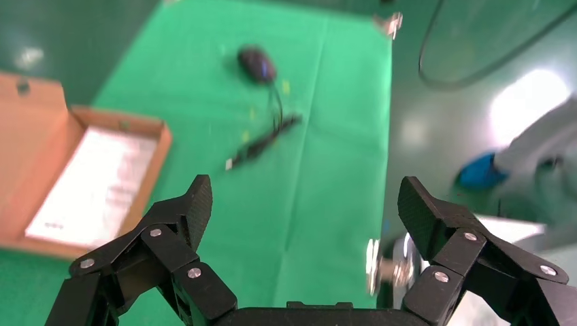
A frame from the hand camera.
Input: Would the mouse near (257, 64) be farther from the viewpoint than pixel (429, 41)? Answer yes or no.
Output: No
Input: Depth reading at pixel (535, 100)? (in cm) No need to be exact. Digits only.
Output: 76
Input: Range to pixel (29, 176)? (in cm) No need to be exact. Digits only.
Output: 45
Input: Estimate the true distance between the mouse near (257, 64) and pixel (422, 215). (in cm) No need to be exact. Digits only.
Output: 51
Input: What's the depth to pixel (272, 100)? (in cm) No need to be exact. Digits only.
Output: 56
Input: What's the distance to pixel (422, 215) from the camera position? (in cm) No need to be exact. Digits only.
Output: 13
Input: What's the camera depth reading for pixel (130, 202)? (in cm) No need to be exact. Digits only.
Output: 46
